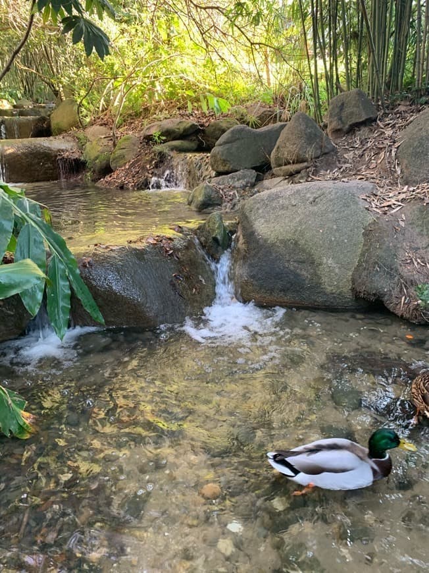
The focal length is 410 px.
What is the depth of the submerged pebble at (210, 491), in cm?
196.6
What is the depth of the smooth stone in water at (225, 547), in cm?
170.2
